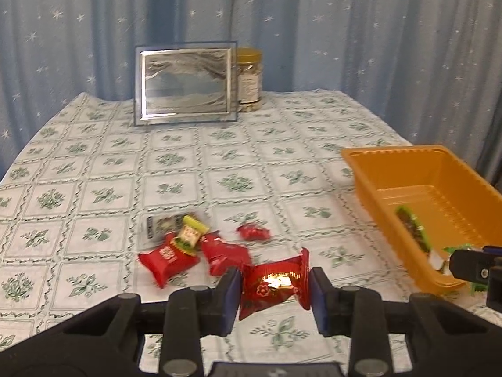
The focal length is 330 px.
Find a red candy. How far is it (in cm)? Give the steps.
Location: (220, 254)
Edges: (206, 258), (242, 245)
Size in the image = √((242 − 206)² + (258 − 245)²) = 38 px
True size ≈ 4.1 cm
Distance = focal length × true size ÷ size in the image = 330 × 4.1 ÷ 38 = 35.6 cm
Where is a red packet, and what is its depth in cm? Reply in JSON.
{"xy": [166, 260], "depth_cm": 32.8}
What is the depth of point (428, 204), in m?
0.487
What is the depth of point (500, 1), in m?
0.895
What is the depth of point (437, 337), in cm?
6.7
